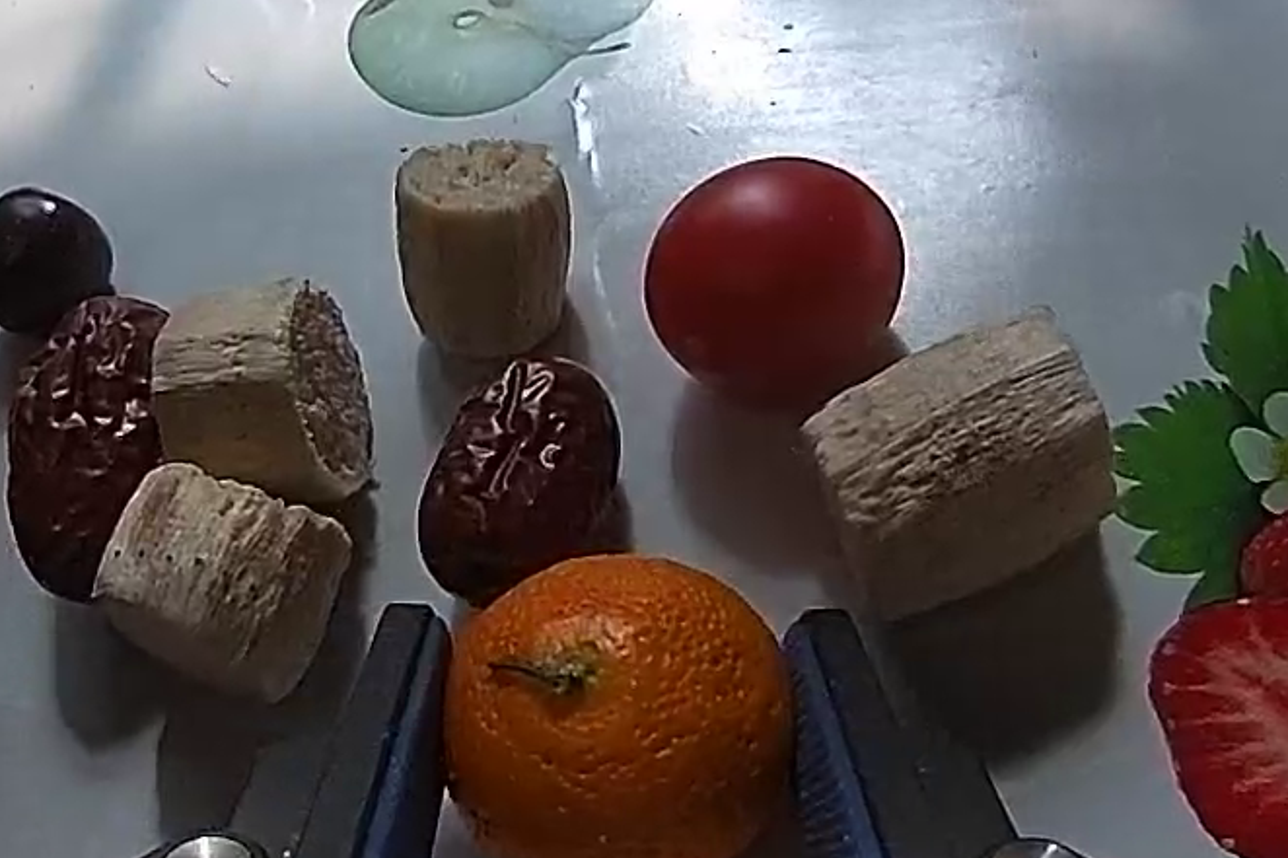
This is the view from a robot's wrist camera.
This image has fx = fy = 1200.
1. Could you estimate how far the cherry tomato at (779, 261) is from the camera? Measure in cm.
13.6 cm
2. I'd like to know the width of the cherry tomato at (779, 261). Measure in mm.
30 mm
